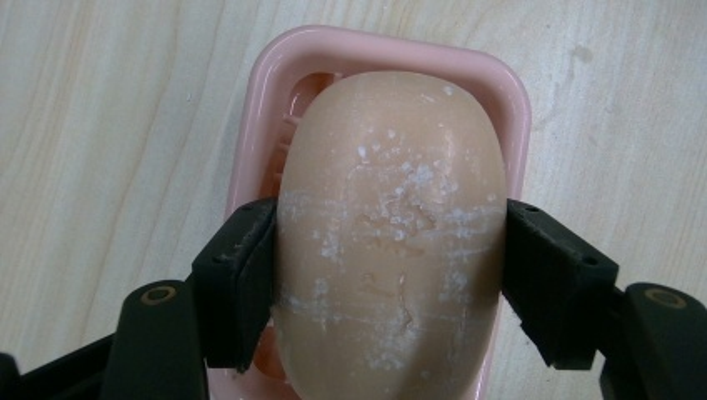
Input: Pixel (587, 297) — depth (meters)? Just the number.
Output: 0.067
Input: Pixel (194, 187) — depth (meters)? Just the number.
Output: 0.141
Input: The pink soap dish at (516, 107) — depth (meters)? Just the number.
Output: 0.109
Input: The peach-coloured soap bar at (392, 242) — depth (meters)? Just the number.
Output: 0.075
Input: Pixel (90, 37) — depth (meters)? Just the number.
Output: 0.140
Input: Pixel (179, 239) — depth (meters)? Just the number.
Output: 0.141
